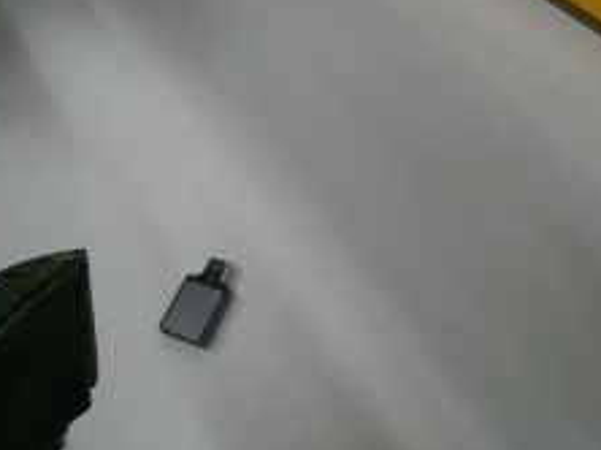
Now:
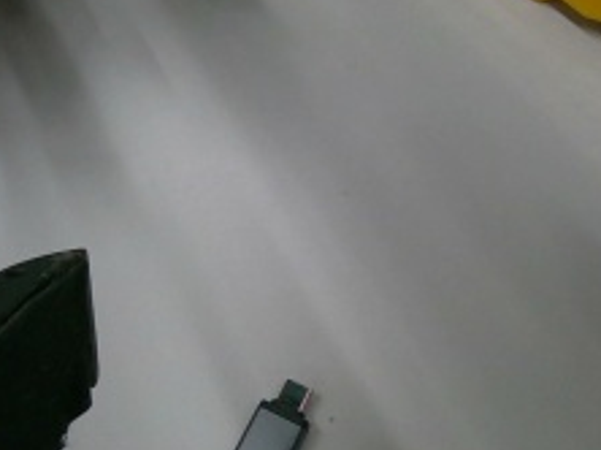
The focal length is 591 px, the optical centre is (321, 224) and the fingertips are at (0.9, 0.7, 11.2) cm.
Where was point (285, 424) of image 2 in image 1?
[209, 291]
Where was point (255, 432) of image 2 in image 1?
[182, 299]
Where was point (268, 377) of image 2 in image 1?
[194, 259]
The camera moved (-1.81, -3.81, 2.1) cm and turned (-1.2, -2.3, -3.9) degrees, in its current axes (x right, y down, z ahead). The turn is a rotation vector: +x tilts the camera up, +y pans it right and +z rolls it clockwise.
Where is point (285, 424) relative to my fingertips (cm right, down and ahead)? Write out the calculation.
Same point in image 1: (209, 291)
Lens distortion: small
Corrected for the turn = (209, 291) rotated by (1.2, 2.3, 3.9) degrees = (230, 271)
Shift in y = 271 - 424 = -153 px
Pixels from centre = 271 - 224 = 47 px
Depth = (focal length · move down - pixels from centre · move ahead) / shift = (591 · (-3.81) - 47 · 2.1) / (-153) = (-2251.71 - 98.7) / (-153) = -2350.41 / (-153) = 15.4 cm
Right of the camera = (x - centre x) · depth / focal length = (285 - 321) · 15.4 / 591 = -0.9 cm
Down from the camera = (y - centre y) · depth / focal length = (424 - 224) · 15.4 / 591 = 5.2 cm
From the fingertips = (right, down, depth) - fingertips = (-0.9, 5.2, 15.4) - (0.9, 0.7, 11.2) = (-1.8, 4.5, 4.2) cm
Is that point where the fingertips would close? no
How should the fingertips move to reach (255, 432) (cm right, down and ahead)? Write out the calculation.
Same point in image 1: (182, 299)
Lens distortion: small
Corrected for the turn = (182, 299) rotated by (1.2, 2.3, 3.9) degrees = (203, 277)
Shift in y = 277 - 432 = -155 px
Pixels from centre = 277 - 224 = 53 px
Depth = (focal length · move down - pixels from centre · move ahead) / shift = (591 · (-3.81) - 53 · 2.1) / (-155) = (-2251.71 - 111.3) / (-155) = -2363.01 / (-155) = 15.2 cm
Right of the camera = (x - centre x) · depth / focal length = (255 - 321) · 15.2 / 591 = -1.7 cm
Down from the camera = (y - centre y) · depth / focal length = (432 - 224) · 15.2 / 591 = 5.3 cm
From the fingertips = (right, down, depth) - fingertips = (-1.7, 5.3, 15.2) - (0.9, 0.7, 11.2) = (-2.6, 4.6, 4.0) cm
Is that point where the fingertips would close? no
